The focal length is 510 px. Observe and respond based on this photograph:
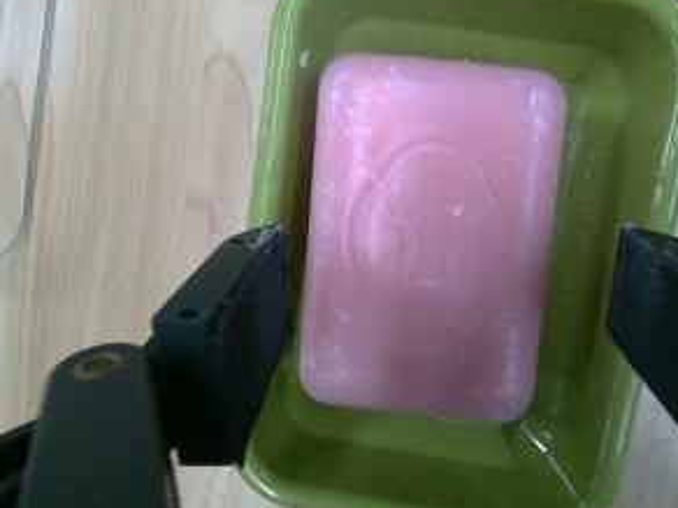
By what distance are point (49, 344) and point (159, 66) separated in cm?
9.1

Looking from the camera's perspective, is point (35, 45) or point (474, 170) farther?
point (35, 45)

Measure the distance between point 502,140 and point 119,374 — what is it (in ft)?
0.255

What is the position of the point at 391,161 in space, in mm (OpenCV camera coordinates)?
(11, -19, 103)

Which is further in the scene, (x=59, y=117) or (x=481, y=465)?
(x=59, y=117)

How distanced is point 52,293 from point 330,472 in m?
0.102

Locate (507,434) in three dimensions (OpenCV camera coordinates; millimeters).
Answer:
(45, 49, 131)

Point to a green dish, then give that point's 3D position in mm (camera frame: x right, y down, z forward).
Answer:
[674, 114], at (70, -29, 97)

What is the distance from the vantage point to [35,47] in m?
0.156

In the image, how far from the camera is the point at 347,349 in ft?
0.357

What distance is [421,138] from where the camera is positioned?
101mm

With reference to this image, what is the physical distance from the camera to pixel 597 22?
10.2 centimetres

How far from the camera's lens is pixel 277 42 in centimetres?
10.9

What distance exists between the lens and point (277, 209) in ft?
0.378

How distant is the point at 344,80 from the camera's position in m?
0.103

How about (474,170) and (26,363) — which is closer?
(474,170)

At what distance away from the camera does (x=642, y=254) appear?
0.266ft

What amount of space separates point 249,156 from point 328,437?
0.081 m
